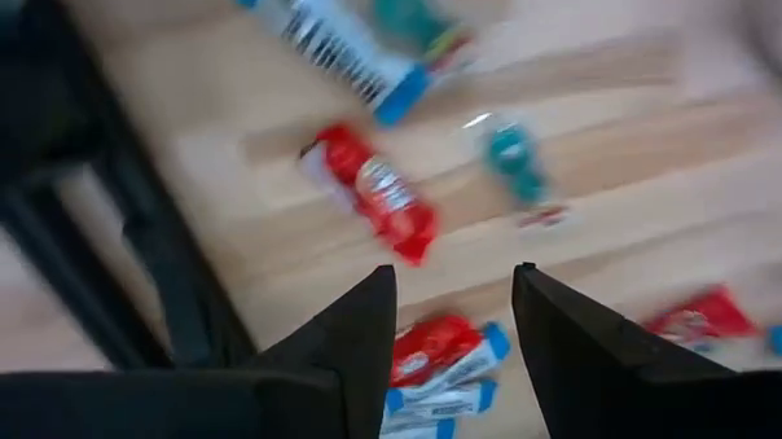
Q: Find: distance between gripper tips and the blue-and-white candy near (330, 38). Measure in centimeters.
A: Estimated at 13.3 centimeters.
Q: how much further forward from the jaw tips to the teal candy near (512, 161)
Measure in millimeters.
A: Roughly 136 millimeters.
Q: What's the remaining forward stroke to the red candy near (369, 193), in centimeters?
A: It's 11.3 centimeters.
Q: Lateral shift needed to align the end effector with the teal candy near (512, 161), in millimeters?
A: Best guess: 43 millimeters to the right.
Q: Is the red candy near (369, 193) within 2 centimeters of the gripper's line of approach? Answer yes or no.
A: No
